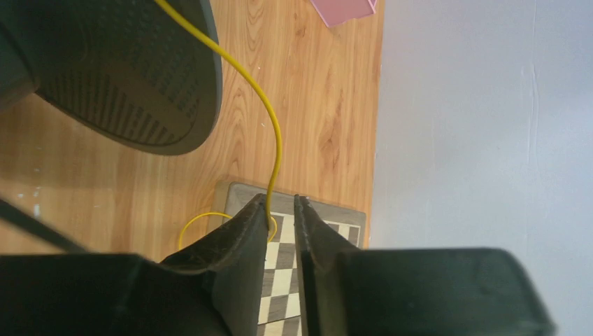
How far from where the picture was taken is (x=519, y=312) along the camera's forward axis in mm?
30

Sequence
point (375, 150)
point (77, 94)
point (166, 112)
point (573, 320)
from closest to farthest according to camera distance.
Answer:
point (166, 112) < point (77, 94) < point (573, 320) < point (375, 150)

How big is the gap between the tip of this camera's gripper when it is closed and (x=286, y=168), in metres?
0.235

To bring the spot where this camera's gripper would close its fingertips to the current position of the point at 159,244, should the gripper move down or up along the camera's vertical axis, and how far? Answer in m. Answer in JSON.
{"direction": "down", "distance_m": 0.051}

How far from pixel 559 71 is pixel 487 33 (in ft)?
0.381

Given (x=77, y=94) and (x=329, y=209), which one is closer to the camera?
(x=77, y=94)

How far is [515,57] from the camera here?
0.442 meters

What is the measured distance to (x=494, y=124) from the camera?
45.3cm

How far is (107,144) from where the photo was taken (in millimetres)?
229

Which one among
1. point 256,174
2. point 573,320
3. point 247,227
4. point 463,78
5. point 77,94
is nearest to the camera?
point 247,227

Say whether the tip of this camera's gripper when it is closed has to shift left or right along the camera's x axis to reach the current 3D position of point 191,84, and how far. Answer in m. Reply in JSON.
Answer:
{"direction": "left", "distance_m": 0.030}

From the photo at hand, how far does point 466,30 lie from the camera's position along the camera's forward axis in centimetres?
48.9

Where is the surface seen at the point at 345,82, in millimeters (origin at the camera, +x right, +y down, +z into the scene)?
(85, -135, 486)

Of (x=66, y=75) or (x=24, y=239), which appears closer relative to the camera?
(x=66, y=75)

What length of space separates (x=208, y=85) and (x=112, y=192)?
0.179m

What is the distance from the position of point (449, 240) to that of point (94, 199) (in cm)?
48.2

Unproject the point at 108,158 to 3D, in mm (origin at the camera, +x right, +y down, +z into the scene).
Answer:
(-142, -6, 230)

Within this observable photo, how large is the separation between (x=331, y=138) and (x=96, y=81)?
14.17 inches

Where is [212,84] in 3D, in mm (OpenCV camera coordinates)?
(-27, -27, 100)

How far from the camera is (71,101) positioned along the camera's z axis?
0.160m

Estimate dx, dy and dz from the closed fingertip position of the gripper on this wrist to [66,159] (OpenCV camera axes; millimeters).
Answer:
(-154, -23, 60)

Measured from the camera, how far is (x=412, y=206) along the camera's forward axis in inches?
20.44

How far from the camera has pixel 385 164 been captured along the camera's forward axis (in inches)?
21.98

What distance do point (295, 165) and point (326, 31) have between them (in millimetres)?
208

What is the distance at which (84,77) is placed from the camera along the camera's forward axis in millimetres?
132

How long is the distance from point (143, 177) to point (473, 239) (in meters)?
0.464
